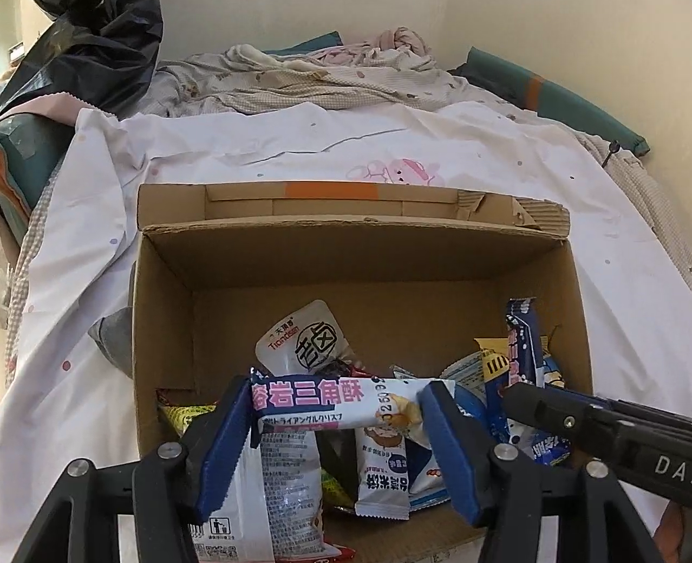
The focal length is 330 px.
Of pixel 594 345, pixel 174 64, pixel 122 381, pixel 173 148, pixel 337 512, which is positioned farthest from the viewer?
pixel 174 64

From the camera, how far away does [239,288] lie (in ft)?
0.82

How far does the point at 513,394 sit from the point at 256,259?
0.17 meters

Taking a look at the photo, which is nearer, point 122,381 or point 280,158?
point 122,381

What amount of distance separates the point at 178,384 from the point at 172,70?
109.2 cm

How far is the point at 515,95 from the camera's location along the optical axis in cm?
106.0

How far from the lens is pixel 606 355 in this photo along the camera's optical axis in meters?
0.31

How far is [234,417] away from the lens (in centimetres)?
8.9

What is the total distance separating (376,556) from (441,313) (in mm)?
198

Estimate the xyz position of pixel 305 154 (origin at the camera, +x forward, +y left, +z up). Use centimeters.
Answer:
(54.9, 7.0, 22.2)

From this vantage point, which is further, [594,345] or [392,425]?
[594,345]

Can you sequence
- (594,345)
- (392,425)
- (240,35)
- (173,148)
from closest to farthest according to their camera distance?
(392,425)
(594,345)
(173,148)
(240,35)

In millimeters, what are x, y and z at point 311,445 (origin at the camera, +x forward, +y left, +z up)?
(152, 17, -82)

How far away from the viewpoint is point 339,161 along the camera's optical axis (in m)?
0.54

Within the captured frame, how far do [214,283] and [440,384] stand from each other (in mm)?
184

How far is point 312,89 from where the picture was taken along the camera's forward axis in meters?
0.73

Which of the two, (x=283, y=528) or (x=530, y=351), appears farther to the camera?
(x=530, y=351)

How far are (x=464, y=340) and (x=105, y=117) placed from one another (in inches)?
21.30

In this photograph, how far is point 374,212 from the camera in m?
0.35

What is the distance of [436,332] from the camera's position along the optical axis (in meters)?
0.27

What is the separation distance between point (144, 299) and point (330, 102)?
72.4cm

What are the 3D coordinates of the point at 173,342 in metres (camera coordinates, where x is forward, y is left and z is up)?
(0.189, 0.109, -0.038)

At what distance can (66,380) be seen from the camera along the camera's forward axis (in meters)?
0.23
